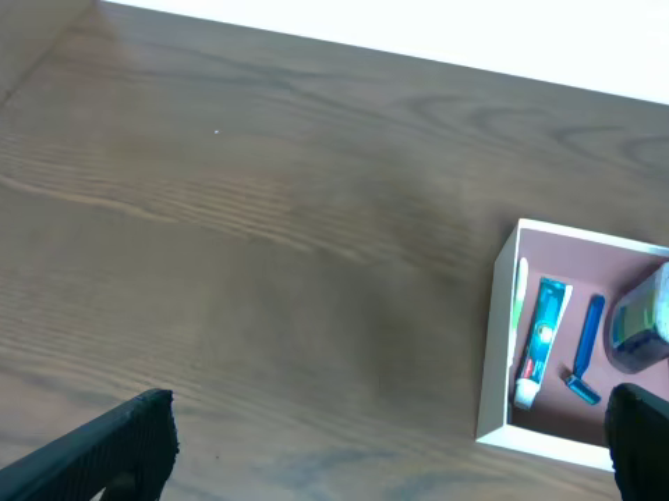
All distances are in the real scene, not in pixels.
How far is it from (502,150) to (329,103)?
238 mm

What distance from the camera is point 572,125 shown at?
58.3 centimetres

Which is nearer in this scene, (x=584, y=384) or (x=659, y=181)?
(x=584, y=384)

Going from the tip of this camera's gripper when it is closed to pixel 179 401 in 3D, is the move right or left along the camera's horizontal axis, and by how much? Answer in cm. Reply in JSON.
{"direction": "left", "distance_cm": 15.2}

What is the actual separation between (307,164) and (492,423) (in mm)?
361

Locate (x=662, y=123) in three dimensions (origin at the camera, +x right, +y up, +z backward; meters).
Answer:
(0.456, 0.178, -0.581)

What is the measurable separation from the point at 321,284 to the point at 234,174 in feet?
0.598

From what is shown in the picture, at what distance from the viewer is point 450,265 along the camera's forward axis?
48.9cm

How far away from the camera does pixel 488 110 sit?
600mm

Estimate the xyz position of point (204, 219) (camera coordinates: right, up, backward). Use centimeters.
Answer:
(-14.6, 3.6, -53.2)

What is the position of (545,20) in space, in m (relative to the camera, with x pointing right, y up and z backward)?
(0.273, 0.299, -0.556)

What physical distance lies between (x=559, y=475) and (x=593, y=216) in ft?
0.970

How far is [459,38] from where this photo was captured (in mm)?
615

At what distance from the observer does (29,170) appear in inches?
22.68

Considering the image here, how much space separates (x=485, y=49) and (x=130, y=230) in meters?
0.518

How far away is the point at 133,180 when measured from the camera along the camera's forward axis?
1.848 feet

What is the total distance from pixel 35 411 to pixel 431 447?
0.362 meters

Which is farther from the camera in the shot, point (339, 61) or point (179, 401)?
point (339, 61)

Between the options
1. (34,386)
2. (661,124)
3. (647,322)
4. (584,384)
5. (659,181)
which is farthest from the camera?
(661,124)

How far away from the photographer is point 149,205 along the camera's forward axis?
54.4 centimetres

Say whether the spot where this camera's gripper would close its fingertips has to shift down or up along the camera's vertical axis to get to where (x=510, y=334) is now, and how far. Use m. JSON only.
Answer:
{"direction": "down", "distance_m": 0.036}

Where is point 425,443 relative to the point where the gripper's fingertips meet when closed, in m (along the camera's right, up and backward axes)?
(0.074, -0.142, -0.309)

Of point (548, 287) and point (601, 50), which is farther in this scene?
point (601, 50)

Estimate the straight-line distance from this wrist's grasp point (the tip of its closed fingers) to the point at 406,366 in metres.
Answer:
0.358

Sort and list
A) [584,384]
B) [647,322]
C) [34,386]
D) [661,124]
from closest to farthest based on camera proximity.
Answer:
[647,322], [584,384], [34,386], [661,124]

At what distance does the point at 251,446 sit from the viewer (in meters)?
0.413

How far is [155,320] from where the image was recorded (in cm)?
47.5
